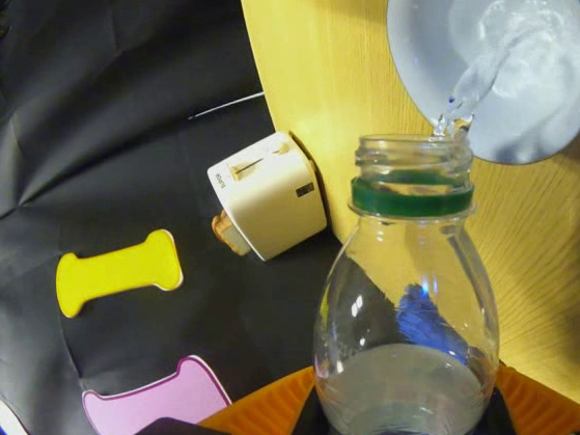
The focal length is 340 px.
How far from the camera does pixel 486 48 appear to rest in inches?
3.13

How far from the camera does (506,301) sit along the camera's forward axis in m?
0.226

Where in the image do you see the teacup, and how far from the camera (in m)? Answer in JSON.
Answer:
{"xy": [494, 50], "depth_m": 0.077}

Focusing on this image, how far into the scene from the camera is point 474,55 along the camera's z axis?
0.280ft

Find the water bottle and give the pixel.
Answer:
(407,322)

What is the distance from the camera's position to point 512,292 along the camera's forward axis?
0.695ft

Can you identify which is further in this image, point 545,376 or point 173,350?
point 173,350

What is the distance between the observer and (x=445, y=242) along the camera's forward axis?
8.1cm

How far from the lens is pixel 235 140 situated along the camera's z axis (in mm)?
939

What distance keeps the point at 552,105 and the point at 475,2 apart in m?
0.045

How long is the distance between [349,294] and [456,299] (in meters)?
0.029

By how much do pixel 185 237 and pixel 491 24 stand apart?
0.703 meters

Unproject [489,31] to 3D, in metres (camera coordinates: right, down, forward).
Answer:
(0.054, -0.066, 0.074)

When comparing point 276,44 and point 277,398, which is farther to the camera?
point 276,44

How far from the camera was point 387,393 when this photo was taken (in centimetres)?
8.2

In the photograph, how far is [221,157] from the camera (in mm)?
901

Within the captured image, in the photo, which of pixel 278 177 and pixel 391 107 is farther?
pixel 278 177

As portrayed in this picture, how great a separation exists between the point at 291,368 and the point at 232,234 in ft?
0.890

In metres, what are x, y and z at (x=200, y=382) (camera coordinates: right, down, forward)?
(-0.166, 0.282, 0.458)
